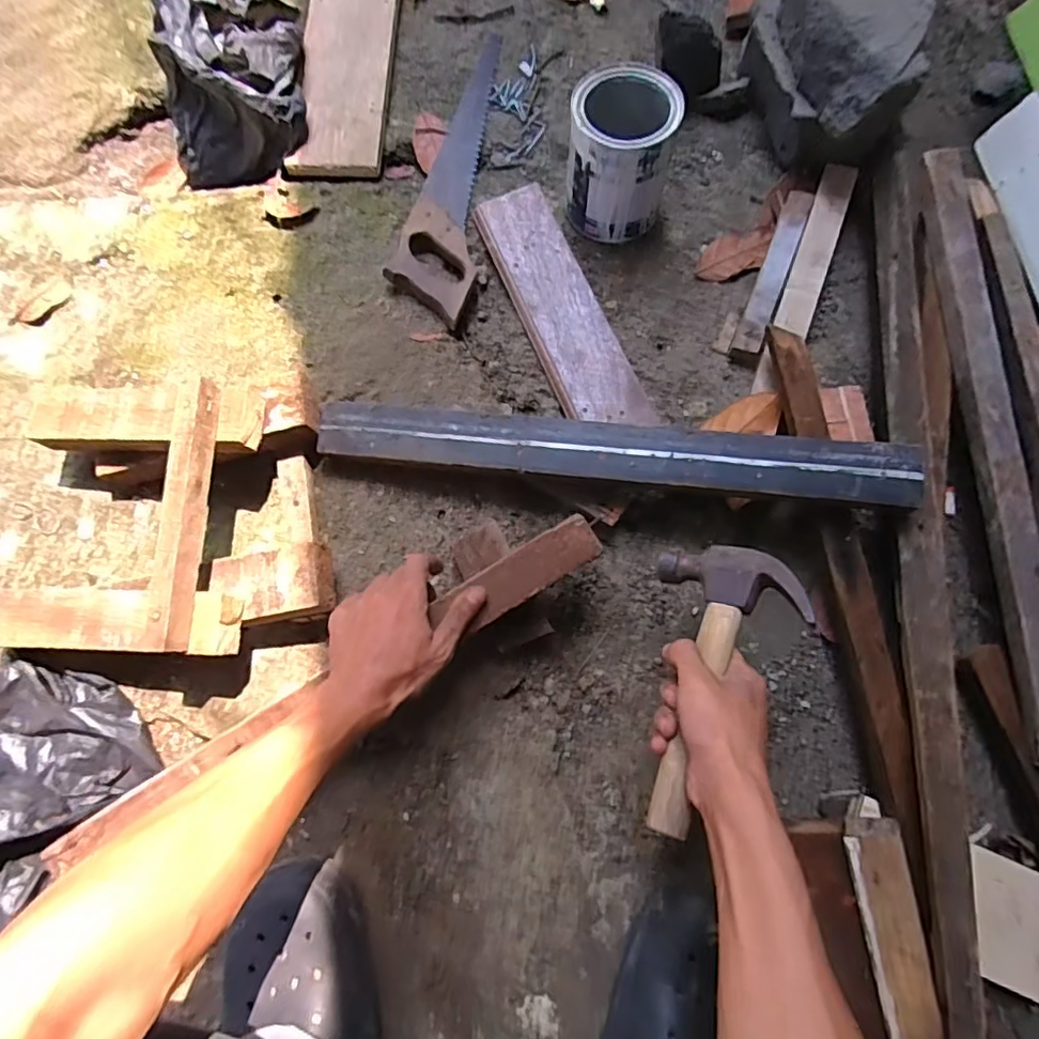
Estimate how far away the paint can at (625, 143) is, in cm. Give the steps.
Endpoints: (629, 63), (621, 244)
True size ≈ 19.6 cm
Size in the image = √((629 − 621)² + (244 − 63)²) = 181 px
Focal length ≈ 600 px
Depth = focal length × true size ÷ size in the image = 600 × 19.6 ÷ 181 = 65.0 cm
